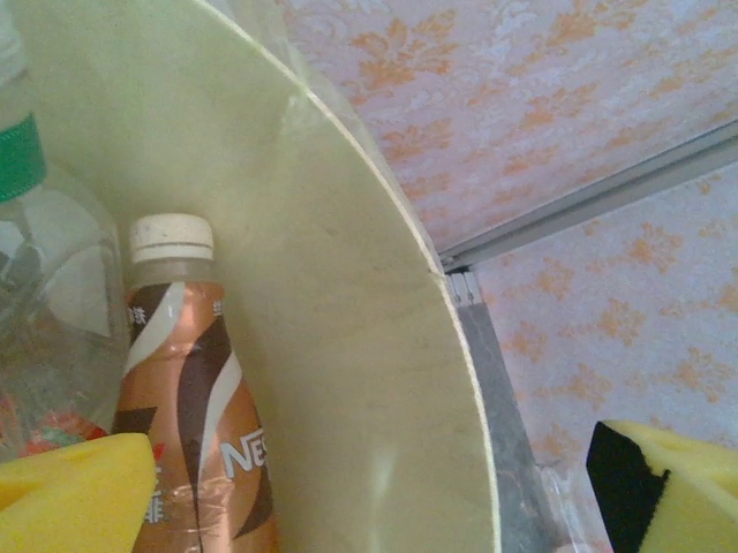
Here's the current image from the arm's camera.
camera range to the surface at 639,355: 0.524 metres
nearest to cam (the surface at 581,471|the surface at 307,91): the surface at 307,91
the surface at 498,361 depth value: 0.635 metres
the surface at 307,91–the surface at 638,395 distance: 0.555 metres
